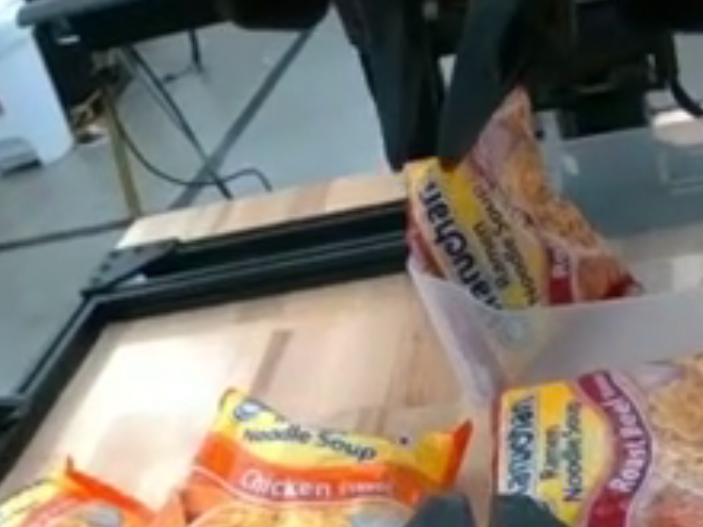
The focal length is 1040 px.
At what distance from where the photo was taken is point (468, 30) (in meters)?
0.342

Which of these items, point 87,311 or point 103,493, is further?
point 87,311

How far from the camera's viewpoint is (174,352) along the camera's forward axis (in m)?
0.670

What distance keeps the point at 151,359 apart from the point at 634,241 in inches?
12.27

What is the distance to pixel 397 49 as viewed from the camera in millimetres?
350

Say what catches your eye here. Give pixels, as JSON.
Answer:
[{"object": "clear tub", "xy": [666, 253]}]

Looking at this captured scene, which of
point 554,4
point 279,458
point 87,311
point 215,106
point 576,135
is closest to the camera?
point 554,4

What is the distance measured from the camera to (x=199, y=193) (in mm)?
3200

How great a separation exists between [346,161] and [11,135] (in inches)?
62.24

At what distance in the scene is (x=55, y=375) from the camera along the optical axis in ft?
2.189

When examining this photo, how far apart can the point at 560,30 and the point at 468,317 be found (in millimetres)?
167

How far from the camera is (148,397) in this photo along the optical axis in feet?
2.064

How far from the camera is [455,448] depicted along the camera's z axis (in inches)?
18.31

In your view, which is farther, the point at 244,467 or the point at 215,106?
the point at 215,106

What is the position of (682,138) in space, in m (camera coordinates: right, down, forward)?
(0.192, -0.071, 0.602)

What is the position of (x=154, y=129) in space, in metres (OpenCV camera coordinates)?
(-0.713, -0.479, 3.856)

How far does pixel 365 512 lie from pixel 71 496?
0.159 metres

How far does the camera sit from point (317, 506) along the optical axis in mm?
429
